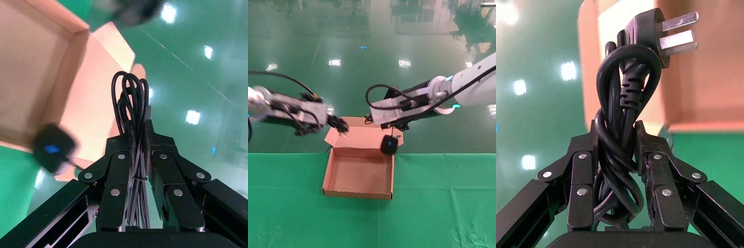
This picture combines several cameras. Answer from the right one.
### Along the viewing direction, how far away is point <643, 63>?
~5.6 inches.

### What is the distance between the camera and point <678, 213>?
~3.5 inches.

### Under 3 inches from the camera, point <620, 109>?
No.

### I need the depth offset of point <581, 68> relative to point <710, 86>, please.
~5.5 inches.

